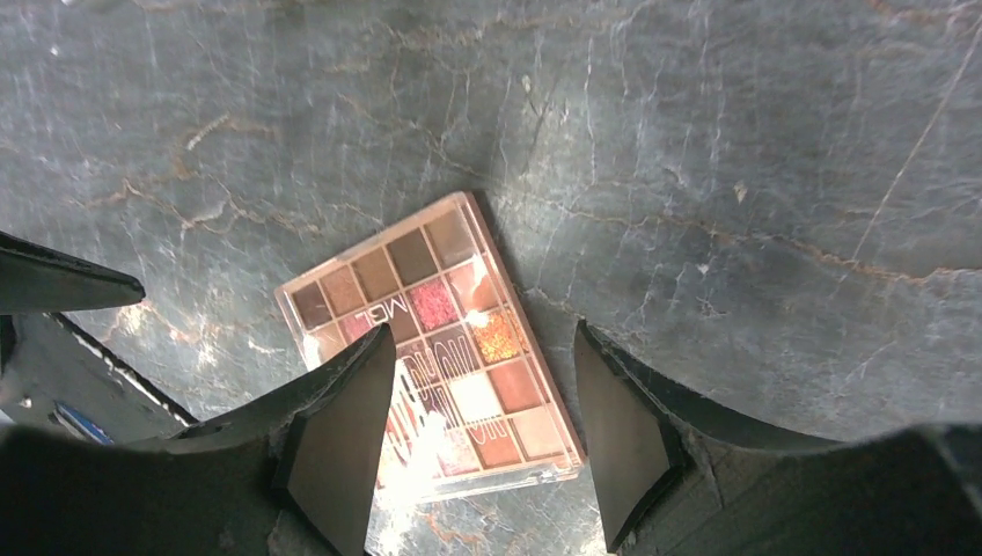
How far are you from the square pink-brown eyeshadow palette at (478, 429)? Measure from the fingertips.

Measured at the fingertips, my distance to the square pink-brown eyeshadow palette at (478, 429) is 6.4 centimeters.

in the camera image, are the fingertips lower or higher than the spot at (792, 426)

The fingertips are higher in the camera image.

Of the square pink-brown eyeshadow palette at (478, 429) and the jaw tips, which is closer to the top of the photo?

The jaw tips are nearer the top of the photo than the square pink-brown eyeshadow palette at (478, 429).

